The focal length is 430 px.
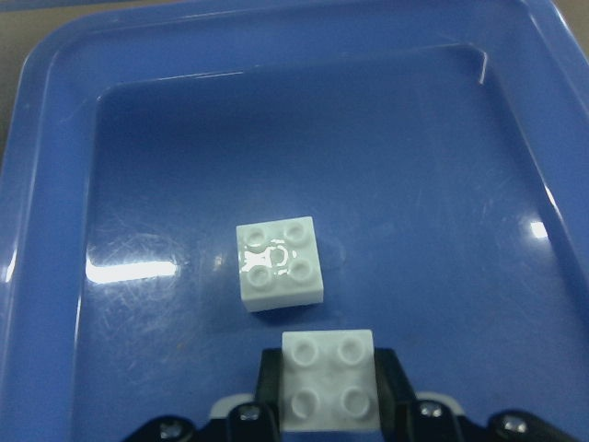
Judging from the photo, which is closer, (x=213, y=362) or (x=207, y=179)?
(x=213, y=362)

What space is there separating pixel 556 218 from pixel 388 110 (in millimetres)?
95

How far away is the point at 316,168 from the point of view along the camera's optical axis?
21.1 cm

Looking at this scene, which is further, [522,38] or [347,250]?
[522,38]

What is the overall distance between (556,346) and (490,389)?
34 millimetres

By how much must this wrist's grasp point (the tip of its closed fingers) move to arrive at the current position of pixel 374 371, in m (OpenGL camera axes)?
(0.014, 0.008, 0.018)

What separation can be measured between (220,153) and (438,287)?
0.122 m

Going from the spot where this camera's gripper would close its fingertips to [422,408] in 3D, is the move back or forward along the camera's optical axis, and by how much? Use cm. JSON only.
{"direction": "back", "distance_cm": 4.7}

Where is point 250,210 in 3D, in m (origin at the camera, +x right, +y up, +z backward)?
(-0.022, 0.005, -0.203)

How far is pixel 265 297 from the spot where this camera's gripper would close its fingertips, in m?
0.037

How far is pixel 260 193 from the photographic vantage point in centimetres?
20.6

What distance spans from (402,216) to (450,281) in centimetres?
3.6

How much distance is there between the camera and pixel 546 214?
196mm

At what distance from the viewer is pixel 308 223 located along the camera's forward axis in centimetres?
17.6

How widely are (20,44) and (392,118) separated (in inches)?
8.95

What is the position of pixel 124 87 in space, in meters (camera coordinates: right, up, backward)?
(-0.095, 0.074, -0.237)

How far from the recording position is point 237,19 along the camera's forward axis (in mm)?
221

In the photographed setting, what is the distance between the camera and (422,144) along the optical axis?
8.48 inches

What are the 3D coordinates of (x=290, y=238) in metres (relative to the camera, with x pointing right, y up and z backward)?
(-0.002, -0.007, -0.173)

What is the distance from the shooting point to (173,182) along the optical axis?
21.1 cm

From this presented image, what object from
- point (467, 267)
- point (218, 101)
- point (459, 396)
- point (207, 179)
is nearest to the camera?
point (459, 396)

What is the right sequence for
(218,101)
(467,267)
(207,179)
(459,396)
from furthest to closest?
(218,101) > (207,179) > (467,267) > (459,396)

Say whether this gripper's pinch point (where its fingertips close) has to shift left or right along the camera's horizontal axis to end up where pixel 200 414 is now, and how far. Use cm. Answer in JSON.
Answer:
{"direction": "left", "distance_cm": 4.9}

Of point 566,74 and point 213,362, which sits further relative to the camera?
point 566,74

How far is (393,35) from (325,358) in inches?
7.11

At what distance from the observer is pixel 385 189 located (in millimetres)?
205

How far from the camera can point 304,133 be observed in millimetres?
221
